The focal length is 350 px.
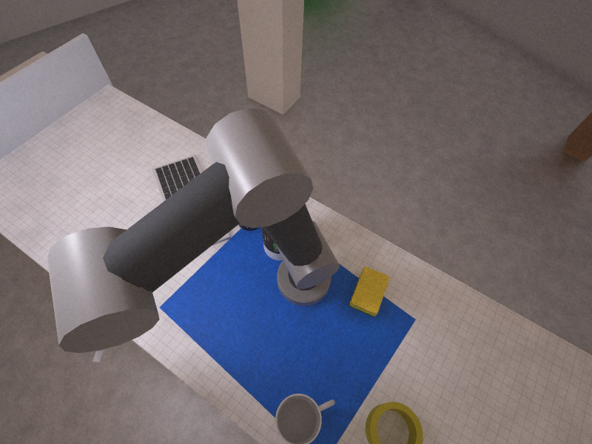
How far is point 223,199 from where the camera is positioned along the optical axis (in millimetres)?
392

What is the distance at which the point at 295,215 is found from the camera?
1.636ft

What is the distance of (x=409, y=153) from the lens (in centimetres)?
188.0

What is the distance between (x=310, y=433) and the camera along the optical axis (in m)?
0.70

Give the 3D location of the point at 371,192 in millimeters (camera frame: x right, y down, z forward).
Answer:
(376, -145, 1746)

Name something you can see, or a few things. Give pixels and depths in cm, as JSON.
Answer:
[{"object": "sponge", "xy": [369, 291], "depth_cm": 82.7}, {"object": "mug", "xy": [300, 419], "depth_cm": 71.6}]

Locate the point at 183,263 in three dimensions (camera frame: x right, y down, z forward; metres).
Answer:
(-0.130, 0.047, 0.405)

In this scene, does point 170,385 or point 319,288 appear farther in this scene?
point 170,385

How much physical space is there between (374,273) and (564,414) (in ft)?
1.57

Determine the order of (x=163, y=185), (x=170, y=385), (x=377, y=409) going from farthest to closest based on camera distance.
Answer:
(x=170, y=385), (x=163, y=185), (x=377, y=409)

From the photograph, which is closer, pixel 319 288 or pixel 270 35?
pixel 319 288

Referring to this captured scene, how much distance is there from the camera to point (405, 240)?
1616mm

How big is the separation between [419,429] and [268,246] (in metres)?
0.48

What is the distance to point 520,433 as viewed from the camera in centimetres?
71.8

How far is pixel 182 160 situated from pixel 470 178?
1.45 metres

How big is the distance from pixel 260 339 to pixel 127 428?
796mm

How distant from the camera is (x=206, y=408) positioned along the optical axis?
1257 mm

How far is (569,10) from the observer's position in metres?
2.05
